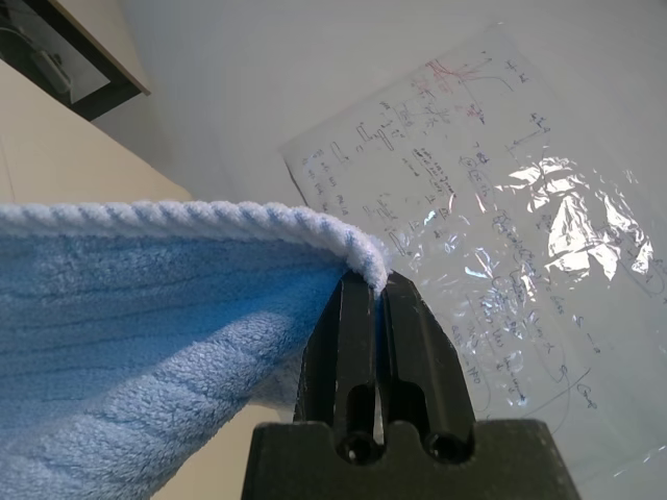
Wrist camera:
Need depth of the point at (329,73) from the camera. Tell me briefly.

Close to 1.53m.

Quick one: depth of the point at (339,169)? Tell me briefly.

I'd estimate 1.44m.

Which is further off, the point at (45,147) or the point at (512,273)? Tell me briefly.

That's the point at (512,273).

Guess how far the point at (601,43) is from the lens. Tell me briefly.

I'd say 1.33m.

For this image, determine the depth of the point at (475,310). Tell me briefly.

That's 1.23m.

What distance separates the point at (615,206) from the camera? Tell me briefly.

Somewhere near 1.21m.

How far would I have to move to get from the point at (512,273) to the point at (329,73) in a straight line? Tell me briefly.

0.96m or so.

